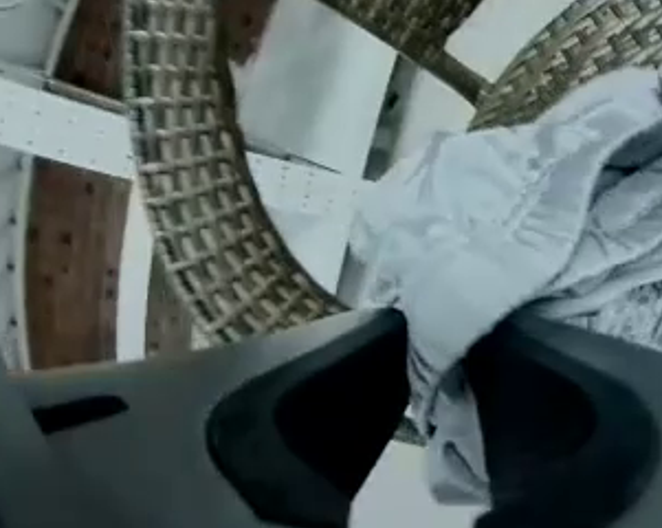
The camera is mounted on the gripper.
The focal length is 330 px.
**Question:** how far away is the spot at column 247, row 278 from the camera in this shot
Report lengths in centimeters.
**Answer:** The depth is 24.1 centimeters.

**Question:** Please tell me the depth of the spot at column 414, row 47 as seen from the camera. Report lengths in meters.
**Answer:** Looks like 0.199 meters.

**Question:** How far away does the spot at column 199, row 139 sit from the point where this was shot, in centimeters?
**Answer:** 22.2 centimeters, roughly.

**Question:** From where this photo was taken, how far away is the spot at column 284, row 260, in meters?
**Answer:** 0.250 meters from the camera.

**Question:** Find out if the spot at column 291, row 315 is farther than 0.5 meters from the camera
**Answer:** Nope

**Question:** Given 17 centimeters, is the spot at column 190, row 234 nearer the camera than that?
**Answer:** Nope

